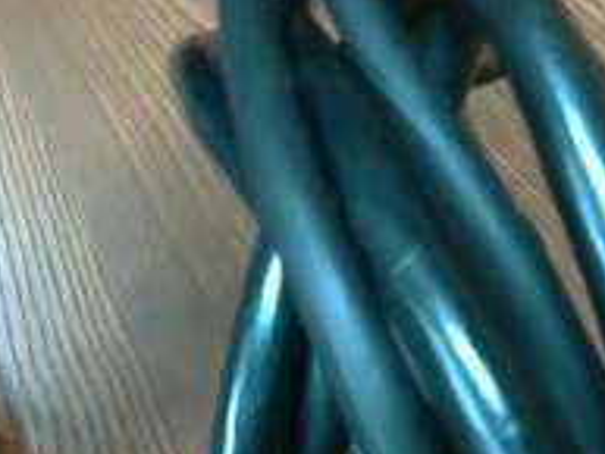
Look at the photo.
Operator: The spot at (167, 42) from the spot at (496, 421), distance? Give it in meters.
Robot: 0.538 m
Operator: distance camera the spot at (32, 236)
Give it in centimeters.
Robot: 54.0 cm
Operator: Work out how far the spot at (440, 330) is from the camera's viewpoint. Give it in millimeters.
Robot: 70 mm
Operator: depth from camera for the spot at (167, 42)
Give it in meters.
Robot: 0.584 m
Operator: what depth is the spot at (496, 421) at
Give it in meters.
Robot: 0.068 m
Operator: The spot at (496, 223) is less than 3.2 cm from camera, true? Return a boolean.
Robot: False
